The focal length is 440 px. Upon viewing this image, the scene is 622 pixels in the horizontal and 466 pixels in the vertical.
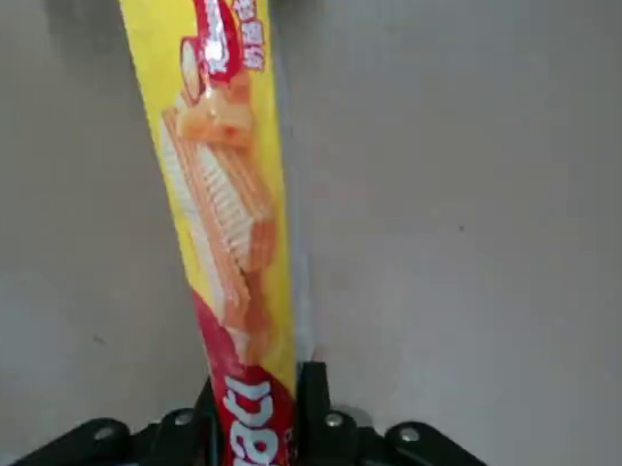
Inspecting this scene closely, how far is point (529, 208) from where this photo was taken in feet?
1.317

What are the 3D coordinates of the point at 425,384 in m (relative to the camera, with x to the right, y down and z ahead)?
(0.116, 0.154, 0.447)

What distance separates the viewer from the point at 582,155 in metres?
0.388

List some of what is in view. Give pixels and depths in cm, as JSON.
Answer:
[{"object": "yellow box", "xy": [231, 213], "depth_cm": 8.8}]

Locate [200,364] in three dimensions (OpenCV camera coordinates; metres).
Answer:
(-0.118, 0.140, 0.464)

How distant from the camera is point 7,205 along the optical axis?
1.458 feet

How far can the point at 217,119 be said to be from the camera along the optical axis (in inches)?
3.24

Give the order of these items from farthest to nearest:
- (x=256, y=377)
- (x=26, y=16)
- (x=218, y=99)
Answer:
(x=26, y=16), (x=256, y=377), (x=218, y=99)

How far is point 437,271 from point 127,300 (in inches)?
12.43

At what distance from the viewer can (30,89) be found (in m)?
0.416

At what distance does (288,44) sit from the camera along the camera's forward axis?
1.274 feet

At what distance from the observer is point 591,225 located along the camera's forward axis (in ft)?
1.312

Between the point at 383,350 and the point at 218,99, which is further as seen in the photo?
the point at 383,350

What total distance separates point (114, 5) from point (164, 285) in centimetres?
26.7

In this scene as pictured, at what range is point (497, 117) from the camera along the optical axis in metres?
0.387

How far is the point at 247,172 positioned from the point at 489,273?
379 mm

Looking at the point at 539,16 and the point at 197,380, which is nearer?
the point at 539,16

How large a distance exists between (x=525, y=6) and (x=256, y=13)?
14.64 inches
